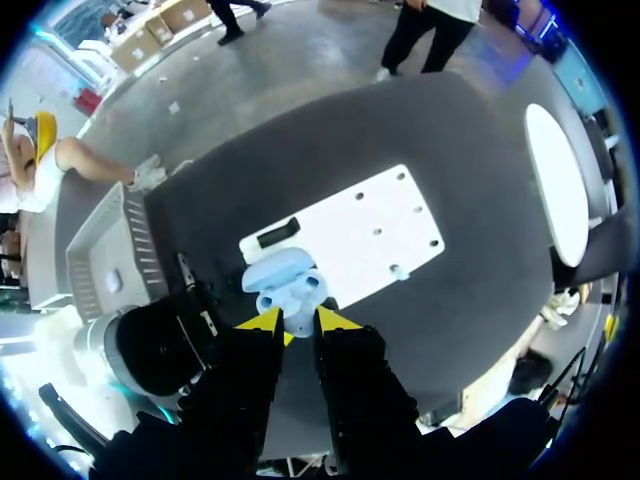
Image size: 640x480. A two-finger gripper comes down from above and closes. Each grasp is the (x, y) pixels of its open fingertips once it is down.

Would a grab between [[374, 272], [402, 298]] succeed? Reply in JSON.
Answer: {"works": false, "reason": "misses"}

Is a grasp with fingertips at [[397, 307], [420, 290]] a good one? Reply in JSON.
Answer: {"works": false, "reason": "misses"}

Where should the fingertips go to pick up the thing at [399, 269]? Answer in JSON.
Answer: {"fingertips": [[389, 282], [412, 265]]}

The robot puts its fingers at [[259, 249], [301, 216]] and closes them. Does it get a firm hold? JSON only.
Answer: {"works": true}

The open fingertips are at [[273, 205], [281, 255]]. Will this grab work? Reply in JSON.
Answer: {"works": false, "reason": "blocked"}

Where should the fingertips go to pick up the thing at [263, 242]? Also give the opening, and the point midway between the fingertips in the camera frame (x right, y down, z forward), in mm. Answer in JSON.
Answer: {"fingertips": [[257, 251], [306, 218]], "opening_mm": 87, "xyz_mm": [-39, 2, 310]}

